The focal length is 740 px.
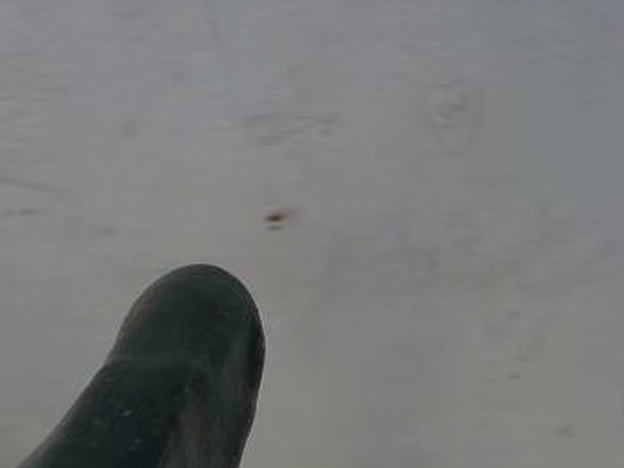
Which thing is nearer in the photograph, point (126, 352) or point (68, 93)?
point (126, 352)

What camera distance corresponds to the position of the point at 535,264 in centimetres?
40.8

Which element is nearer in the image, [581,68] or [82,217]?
[581,68]

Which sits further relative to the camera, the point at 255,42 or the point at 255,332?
the point at 255,42

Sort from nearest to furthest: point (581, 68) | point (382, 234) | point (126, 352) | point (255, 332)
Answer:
point (126, 352) → point (255, 332) → point (581, 68) → point (382, 234)

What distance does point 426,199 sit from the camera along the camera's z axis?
38.7 centimetres

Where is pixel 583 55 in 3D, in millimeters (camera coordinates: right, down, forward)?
(124, -82, 334)

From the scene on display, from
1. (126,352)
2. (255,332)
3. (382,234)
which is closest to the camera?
(126,352)

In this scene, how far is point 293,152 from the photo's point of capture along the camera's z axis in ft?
1.233

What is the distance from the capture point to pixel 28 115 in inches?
14.80

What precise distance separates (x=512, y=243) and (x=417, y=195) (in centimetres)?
6.2

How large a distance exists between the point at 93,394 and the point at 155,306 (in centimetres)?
2.0

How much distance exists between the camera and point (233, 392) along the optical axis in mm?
90

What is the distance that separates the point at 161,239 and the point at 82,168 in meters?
0.053

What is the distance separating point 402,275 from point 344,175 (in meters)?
0.073

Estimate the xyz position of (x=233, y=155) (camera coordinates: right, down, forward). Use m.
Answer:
(-0.037, -0.038, 0.380)

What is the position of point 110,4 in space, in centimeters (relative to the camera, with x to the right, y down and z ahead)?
(-8.5, -9.8, 34.1)

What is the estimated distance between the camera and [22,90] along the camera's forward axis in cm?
36.8

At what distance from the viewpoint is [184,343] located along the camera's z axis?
0.083 meters

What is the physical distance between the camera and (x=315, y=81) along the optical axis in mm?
353

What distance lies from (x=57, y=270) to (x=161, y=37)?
0.507 ft

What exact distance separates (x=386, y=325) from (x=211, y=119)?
0.159 m

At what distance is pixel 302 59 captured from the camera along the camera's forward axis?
1.140 feet
